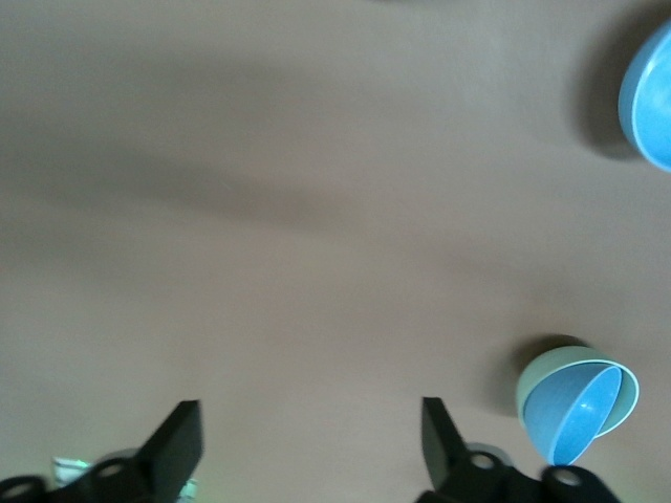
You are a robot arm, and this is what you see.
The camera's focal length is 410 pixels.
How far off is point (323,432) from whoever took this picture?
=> About 55.0 centimetres
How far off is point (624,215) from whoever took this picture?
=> About 41.5 centimetres
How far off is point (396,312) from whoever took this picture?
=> About 46.5 centimetres
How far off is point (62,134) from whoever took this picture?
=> About 37.0 centimetres
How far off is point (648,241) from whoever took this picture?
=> About 42.9 centimetres
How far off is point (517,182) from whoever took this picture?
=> About 39.8 centimetres
